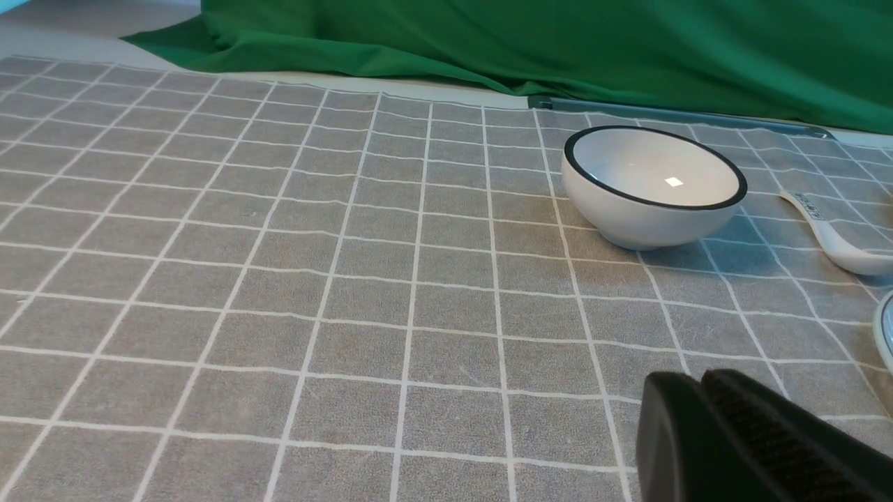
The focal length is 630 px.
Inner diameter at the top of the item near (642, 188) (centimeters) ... 10
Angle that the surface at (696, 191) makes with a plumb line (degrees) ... 49
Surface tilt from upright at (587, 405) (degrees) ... 90
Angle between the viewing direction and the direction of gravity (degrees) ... 55
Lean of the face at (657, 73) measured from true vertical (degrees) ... 1
